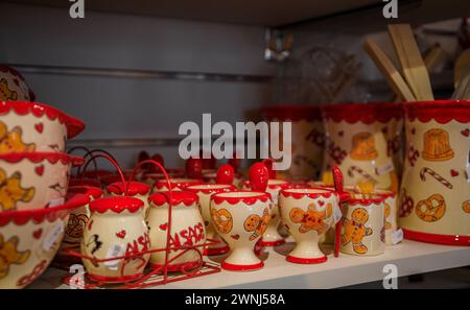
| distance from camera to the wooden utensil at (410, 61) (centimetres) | 108 |
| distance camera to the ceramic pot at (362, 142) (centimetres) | 112 |
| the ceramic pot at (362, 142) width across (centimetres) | 12 |
